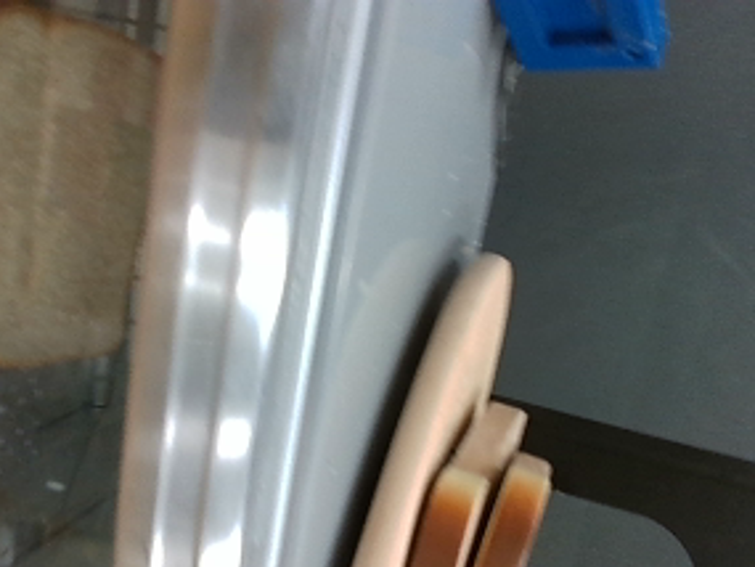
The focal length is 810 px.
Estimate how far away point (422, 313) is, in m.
0.26
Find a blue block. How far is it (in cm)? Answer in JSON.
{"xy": [557, 33], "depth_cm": 23.5}
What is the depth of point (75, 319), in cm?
25.5
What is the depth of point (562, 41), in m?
0.24
